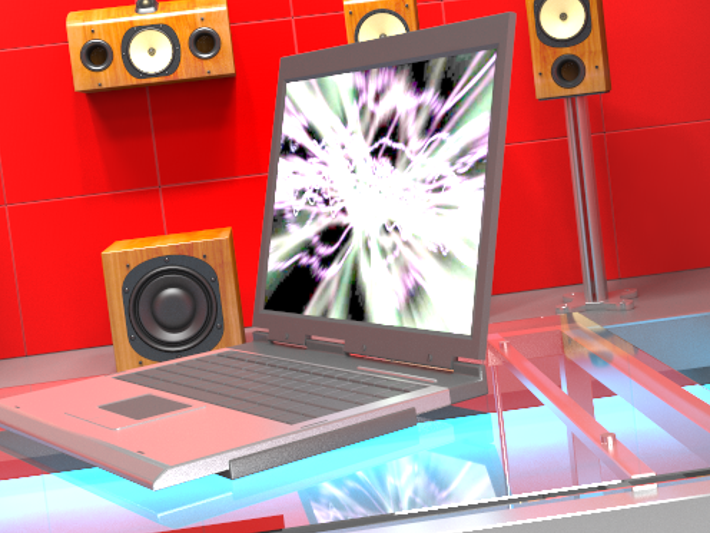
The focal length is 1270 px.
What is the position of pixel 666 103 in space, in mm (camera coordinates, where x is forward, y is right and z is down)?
(4263, 1055, -550)

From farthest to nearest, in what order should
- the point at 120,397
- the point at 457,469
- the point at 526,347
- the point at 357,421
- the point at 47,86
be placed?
1. the point at 47,86
2. the point at 526,347
3. the point at 120,397
4. the point at 357,421
5. the point at 457,469

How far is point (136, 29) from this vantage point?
3883mm

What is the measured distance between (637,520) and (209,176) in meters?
3.54

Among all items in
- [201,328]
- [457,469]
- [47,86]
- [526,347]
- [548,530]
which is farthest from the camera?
[47,86]

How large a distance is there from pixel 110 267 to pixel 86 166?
0.68m

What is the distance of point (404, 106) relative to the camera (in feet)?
3.43

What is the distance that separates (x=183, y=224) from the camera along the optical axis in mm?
4187

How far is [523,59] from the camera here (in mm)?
4211

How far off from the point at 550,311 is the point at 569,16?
0.89 m

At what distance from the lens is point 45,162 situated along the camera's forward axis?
13.6 feet

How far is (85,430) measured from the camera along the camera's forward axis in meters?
0.92

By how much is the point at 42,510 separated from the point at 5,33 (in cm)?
352

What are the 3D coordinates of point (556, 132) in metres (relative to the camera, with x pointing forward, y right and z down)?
(4.25, 0.68, -0.45)

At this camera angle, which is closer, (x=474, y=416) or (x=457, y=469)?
(x=457, y=469)

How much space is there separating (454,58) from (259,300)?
1.09ft

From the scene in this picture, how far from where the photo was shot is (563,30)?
145 inches

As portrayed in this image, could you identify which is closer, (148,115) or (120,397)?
(120,397)

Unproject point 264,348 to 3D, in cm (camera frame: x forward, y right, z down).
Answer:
(117, -8, 7)

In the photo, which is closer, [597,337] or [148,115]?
[597,337]

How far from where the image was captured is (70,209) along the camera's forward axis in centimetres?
416

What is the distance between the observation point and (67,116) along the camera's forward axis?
4.12 m

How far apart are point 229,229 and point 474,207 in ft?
9.55
